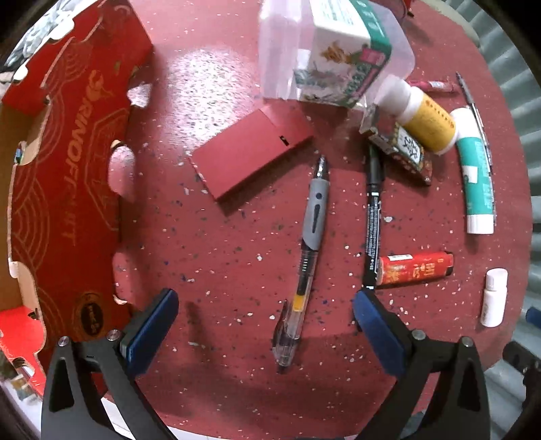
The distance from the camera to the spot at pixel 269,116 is 138 millimetres.
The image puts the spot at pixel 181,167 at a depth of 147 millimetres.
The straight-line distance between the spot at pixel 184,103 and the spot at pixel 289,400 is 287 millimetres.
